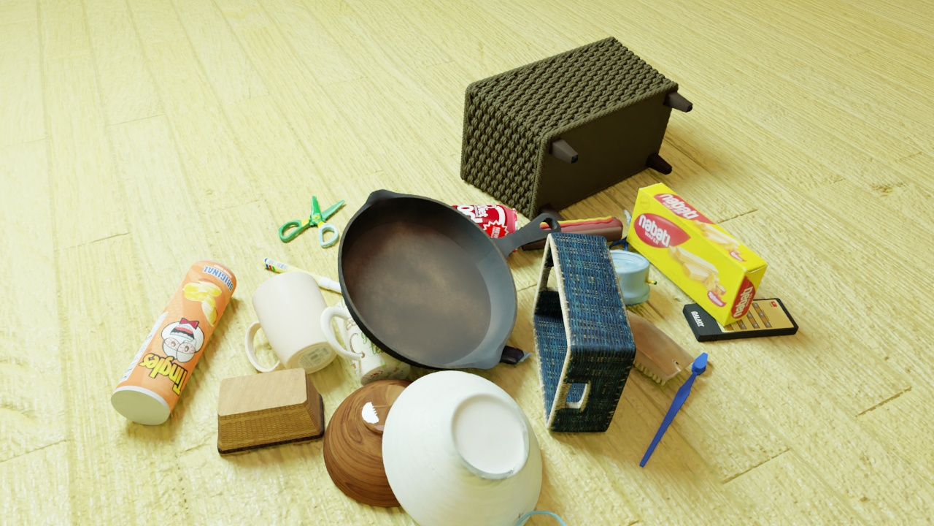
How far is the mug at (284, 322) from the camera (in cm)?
79.9
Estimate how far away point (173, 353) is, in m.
0.765
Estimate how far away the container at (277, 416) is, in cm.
72.0
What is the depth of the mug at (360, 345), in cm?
76.9
